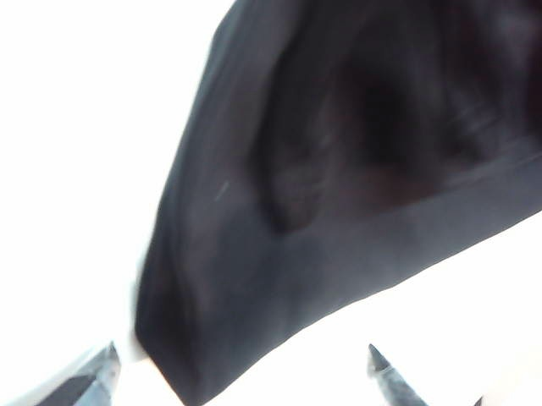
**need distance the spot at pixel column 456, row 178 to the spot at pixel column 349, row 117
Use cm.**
about 7.8 cm

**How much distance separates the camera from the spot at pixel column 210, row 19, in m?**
about 0.123 m

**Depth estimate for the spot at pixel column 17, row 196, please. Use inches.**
about 3.8 in

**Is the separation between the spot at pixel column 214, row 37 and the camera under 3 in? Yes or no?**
no

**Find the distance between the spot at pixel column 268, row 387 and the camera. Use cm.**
about 16.8 cm

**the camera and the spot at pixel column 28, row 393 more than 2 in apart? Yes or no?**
yes

